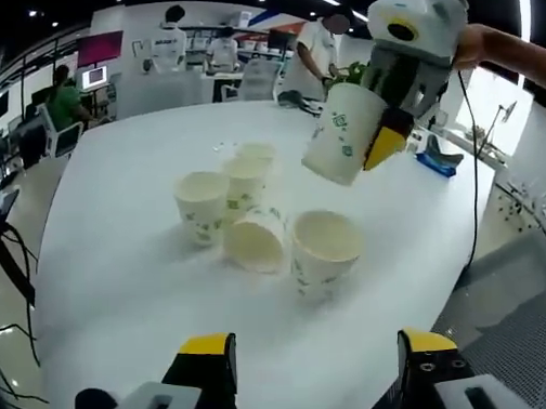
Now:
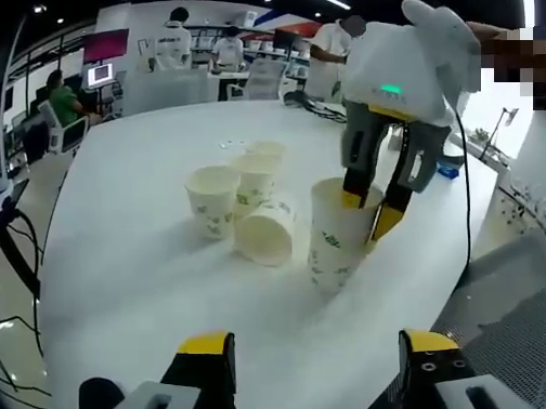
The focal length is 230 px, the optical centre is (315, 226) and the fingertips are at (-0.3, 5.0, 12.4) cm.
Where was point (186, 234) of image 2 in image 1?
[177, 241]
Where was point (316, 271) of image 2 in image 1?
[303, 282]
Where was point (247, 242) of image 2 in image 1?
[237, 249]
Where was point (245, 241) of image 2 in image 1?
[235, 248]
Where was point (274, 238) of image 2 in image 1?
[264, 245]
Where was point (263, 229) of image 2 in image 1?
[253, 236]
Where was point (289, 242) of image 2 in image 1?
[280, 249]
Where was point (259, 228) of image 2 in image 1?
[249, 235]
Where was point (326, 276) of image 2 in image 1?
[313, 287]
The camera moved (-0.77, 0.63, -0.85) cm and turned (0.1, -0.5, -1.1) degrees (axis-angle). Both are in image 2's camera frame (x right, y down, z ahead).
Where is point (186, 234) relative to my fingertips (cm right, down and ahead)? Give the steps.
In image 1: (177, 241)
Lens distortion: too large to triangulate
Depth by eye ≈ 29.4 cm
Right of the camera ≈ -18.6 cm
Down from the camera ≈ 1.1 cm
From the fingertips = (right, down, depth) − fingertips = (-18.6, 1.1, 29.4) − (-0.3, 5.0, 12.4) = (-18.3, -3.9, 17.0) cm
Between the fingers? no
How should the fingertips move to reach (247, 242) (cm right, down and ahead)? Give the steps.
In image 1: (237, 249)
Lens distortion: small
With the camera's turn undone = (237, 249) rotated by (-0.1, 0.5, 1.1) degrees = (239, 248)
Shift in x = 239 − 247 = -8 px, too small to triangulate
Depth by eye ≈ 27.4 cm
Right of the camera ≈ -8.4 cm
Down from the camera ≈ 2.0 cm
From the fingertips = (right, down, depth) − fingertips = (-8.4, 2.0, 27.4) − (-0.3, 5.0, 12.4) = (-8.1, -3.0, 15.0) cm
Between the fingers? no
